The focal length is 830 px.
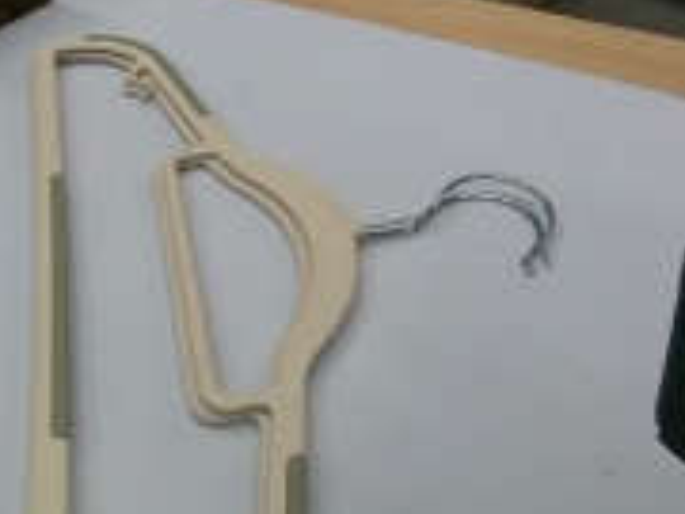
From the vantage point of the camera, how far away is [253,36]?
48.2 centimetres

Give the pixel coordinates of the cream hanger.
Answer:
(275,291)

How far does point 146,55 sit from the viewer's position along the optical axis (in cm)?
45.2

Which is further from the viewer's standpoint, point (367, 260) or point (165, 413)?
point (367, 260)

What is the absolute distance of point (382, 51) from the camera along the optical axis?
46.1cm

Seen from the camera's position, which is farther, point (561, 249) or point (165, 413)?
point (561, 249)

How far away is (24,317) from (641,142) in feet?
0.920

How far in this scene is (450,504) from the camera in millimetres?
255

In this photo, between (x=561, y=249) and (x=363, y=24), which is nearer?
(x=561, y=249)

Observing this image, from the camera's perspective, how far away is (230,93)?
1.424ft

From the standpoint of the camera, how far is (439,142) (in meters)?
0.395

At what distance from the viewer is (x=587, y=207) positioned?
1.175ft

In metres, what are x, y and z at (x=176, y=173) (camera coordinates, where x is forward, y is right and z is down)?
(0.376, -0.077, -0.039)

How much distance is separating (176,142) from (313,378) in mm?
166

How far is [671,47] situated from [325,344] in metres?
0.311

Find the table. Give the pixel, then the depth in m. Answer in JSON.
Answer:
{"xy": [618, 386], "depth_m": 0.289}

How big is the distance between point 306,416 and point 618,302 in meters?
0.124

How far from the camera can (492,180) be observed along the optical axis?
1.223ft

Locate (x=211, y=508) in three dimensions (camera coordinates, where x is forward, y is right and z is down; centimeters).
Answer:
(25.3, -4.1, 7.7)
